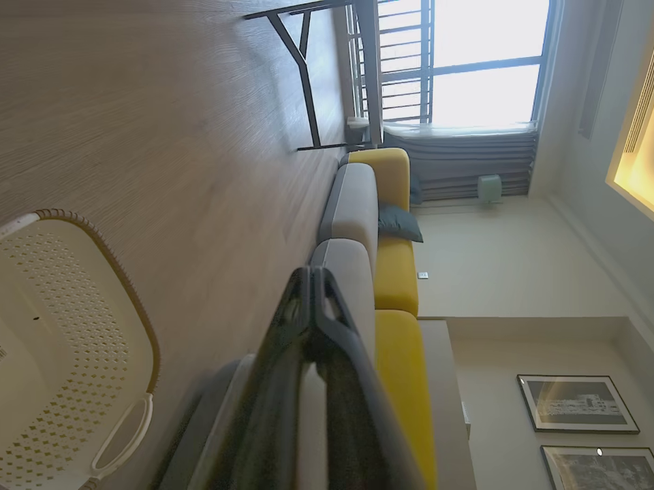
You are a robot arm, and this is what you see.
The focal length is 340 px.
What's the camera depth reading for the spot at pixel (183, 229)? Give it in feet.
2.6
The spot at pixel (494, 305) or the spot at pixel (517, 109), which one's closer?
spot at pixel (494, 305)
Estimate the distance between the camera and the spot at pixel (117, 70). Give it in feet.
2.0
